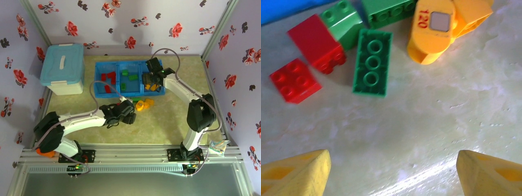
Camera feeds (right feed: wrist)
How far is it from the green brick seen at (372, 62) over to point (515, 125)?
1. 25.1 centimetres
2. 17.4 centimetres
2
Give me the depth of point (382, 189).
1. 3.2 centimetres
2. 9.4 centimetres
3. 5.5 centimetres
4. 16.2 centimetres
4
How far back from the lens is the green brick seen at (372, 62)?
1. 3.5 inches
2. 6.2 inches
2
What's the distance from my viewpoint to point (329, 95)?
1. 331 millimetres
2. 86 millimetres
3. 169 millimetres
3
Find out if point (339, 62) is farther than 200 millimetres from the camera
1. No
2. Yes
1
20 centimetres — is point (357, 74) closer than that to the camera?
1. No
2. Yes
2
